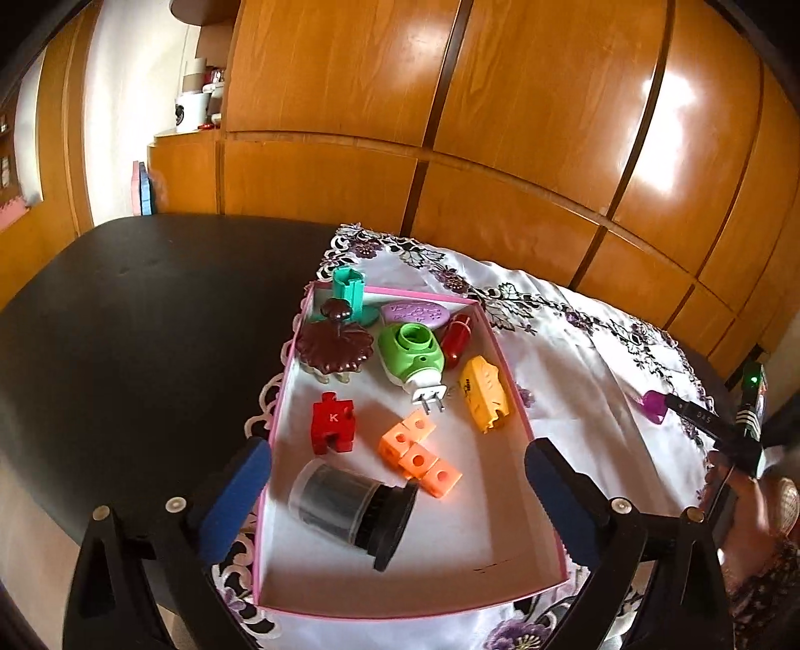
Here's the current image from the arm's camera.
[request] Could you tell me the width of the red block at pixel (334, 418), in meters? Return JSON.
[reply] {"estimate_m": 0.032}
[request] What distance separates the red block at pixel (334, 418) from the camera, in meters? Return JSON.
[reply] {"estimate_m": 0.215}
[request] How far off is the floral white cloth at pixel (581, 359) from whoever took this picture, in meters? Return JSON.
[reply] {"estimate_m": 0.370}
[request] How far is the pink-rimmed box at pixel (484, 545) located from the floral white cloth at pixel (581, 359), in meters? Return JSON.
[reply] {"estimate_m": 0.301}
